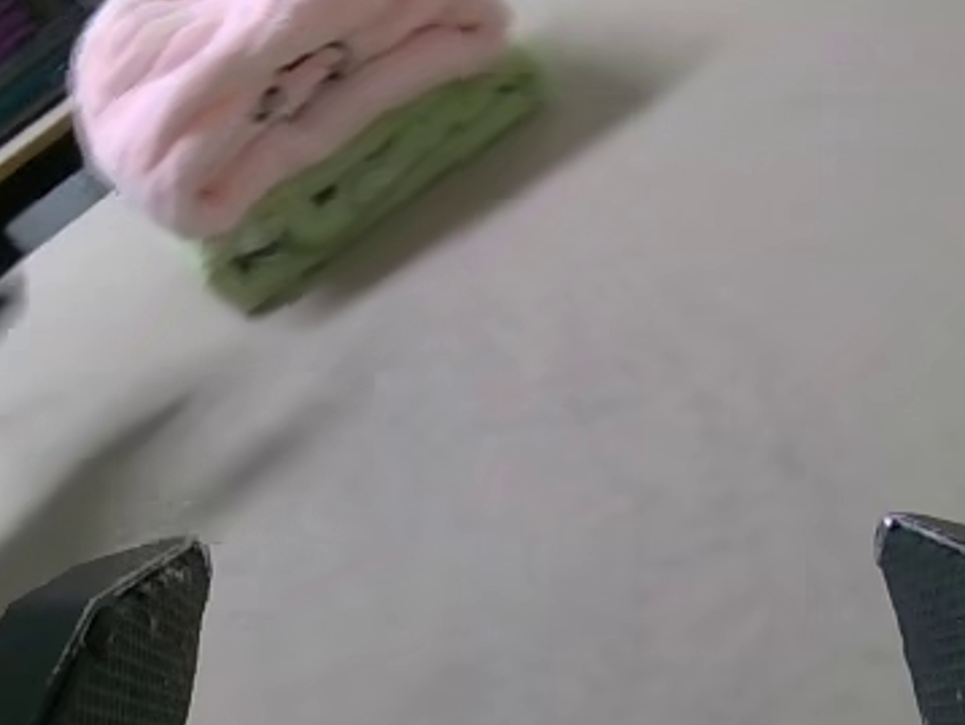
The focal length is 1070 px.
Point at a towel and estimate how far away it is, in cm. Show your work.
Location: (314, 216)
Edges: (219, 290), (530, 58)
Size in the image = sqrt((530 - 219)**2 + (290 - 58)**2) = 388 px
True size ~ 15.9 cm
Depth = focal length * true size / size in the image = 1070 * 15.9 / 388 = 43.8 cm
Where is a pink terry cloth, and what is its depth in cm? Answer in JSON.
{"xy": [249, 55], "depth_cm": 38.2}
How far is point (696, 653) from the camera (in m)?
0.213
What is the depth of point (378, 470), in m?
0.315
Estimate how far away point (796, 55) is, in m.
0.370
